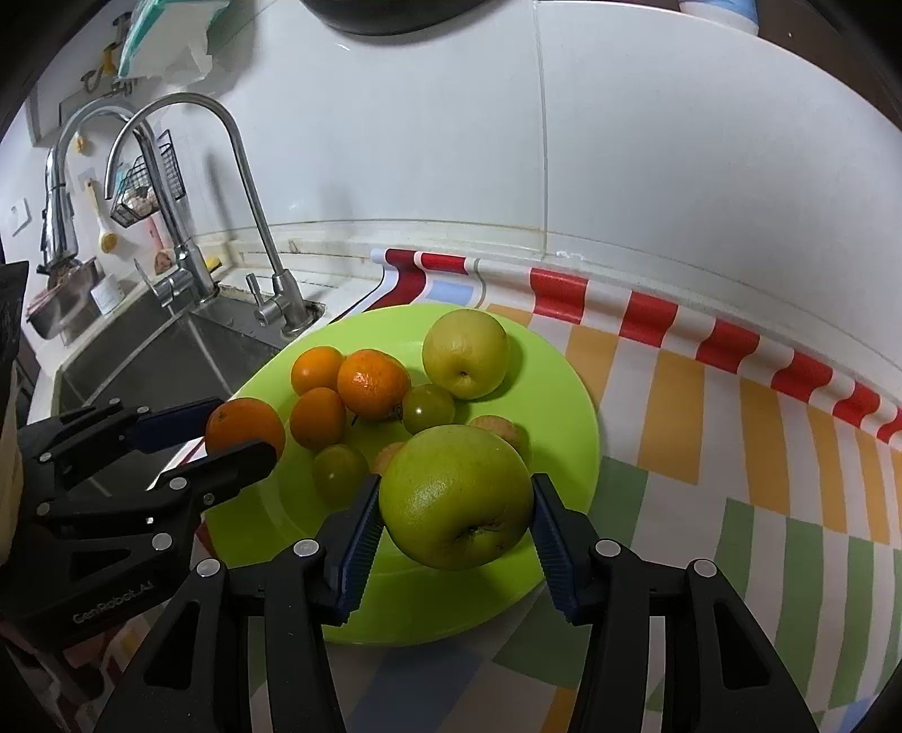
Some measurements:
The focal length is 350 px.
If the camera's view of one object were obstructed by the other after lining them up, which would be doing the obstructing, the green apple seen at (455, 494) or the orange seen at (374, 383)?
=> The green apple.
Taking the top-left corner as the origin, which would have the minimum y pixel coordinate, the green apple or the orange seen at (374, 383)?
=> The orange.
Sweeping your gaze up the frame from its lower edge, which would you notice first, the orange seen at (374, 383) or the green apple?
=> The green apple.
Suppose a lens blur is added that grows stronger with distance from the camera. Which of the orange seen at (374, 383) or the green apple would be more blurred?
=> The orange.
